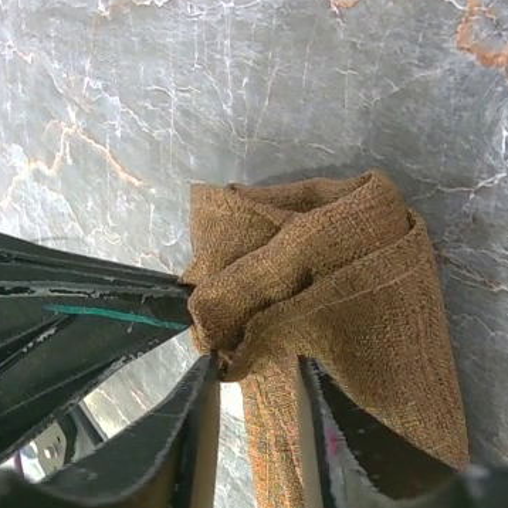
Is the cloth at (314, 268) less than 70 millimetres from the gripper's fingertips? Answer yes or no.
Yes
